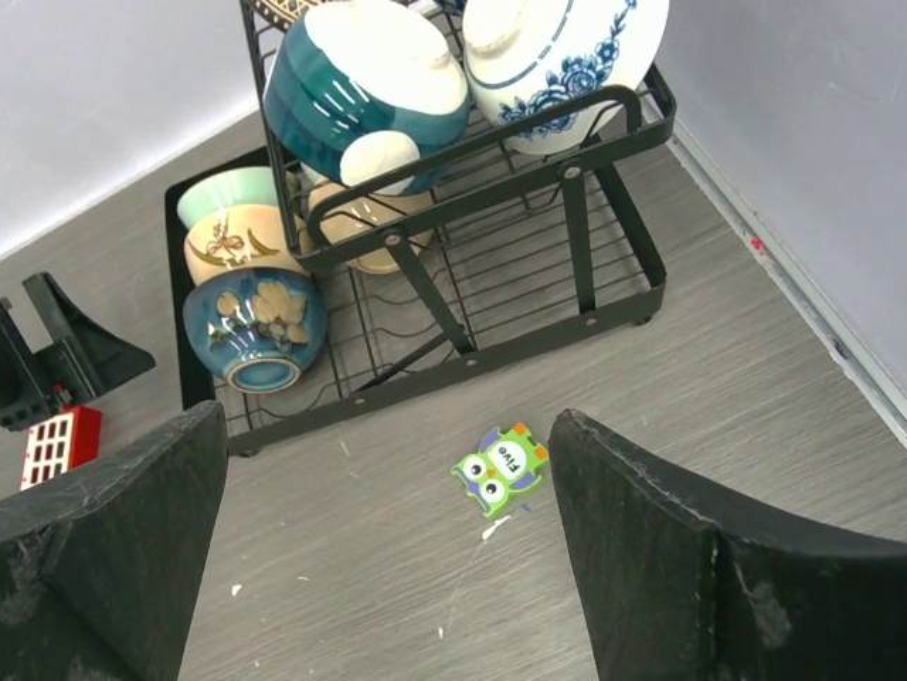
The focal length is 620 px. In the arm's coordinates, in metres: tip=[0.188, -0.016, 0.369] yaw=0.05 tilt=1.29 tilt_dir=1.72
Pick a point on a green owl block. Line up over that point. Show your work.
Green owl block: pixel (496, 474)
Spot straight below the gripper: (545, 547)
Error right in the image ≈ -0.030 m
Error up in the image ≈ 0.055 m
Image right, in the arm's axes = (cos(yaw), sin(yaw)) = (cos(0.05), sin(0.05)) = (0.999, 0.050)
Image up, in the arm's axes = (-sin(yaw), cos(yaw)) = (-0.050, 0.999)
Move = error right * image right + error up * image up = -0.030 * (0.999, 0.050) + 0.055 * (-0.050, 0.999) = (-0.033, 0.053) m
Goal = tip + move = (0.188, -0.016) + (-0.033, 0.053) = (0.155, 0.037) m
Distance to move = sqrt((-0.033)^2 + 0.053^2) = 0.062 m
Lined up already (within 0.02 m)? 0.062 >= 0.02, so no
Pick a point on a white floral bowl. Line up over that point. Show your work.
White floral bowl: pixel (550, 48)
Spot straight below the gripper: (545, 547)
Error right in the image ≈ 0.051 m
Error up in the image ≈ 0.195 m
Image right, in the arm's axes = (cos(yaw), sin(yaw)) = (cos(0.05), sin(0.05)) = (0.999, 0.050)
Image up, in the arm's axes = (-sin(yaw), cos(yaw)) = (-0.050, 0.999)
Move = error right * image right + error up * image up = 0.051 * (0.999, 0.050) + 0.195 * (-0.050, 0.999) = (0.041, 0.197) m
Goal = tip + move = (0.188, -0.016) + (0.041, 0.197) = (0.229, 0.181) m
Distance to move = sqrt(0.041^2 + 0.197^2) = 0.201 m
Lined up already (within 0.02 m)? 0.201 >= 0.02, so no
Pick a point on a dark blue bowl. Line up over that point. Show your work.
Dark blue bowl: pixel (254, 312)
Spot straight below the gripper: (545, 547)
Error right in the image ≈ -0.192 m
Error up in the image ≈ 0.169 m
Image right, in the arm's axes = (cos(yaw), sin(yaw)) = (cos(0.05), sin(0.05)) = (0.999, 0.050)
Image up, in the arm's axes = (-sin(yaw), cos(yaw)) = (-0.050, 0.999)
Move = error right * image right + error up * image up = -0.192 * (0.999, 0.050) + 0.169 * (-0.050, 0.999) = (-0.200, 0.159) m
Goal = tip + move = (0.188, -0.016) + (-0.200, 0.159) = (-0.012, 0.143) m
Distance to move = sqrt((-0.200)^2 + 0.159^2) = 0.256 m
Lined up already (within 0.02 m)? 0.256 >= 0.02, so no
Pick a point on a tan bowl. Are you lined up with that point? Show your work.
Tan bowl: pixel (237, 237)
Spot straight below the gripper: (545, 547)
Error right in the image ≈ -0.215 m
Error up in the image ≈ 0.243 m
Image right, in the arm's axes = (cos(yaw), sin(yaw)) = (cos(0.05), sin(0.05)) = (0.999, 0.050)
Image up, in the arm's axes = (-sin(yaw), cos(yaw)) = (-0.050, 0.999)
Move = error right * image right + error up * image up = -0.215 * (0.999, 0.050) + 0.243 * (-0.050, 0.999) = (-0.227, 0.232) m
Goal = tip + move = (0.188, -0.016) + (-0.227, 0.232) = (-0.039, 0.216) m
Distance to move = sqrt((-0.227)^2 + 0.232^2) = 0.325 m
Lined up (within 0.02 m)? 0.325 >= 0.02, so no
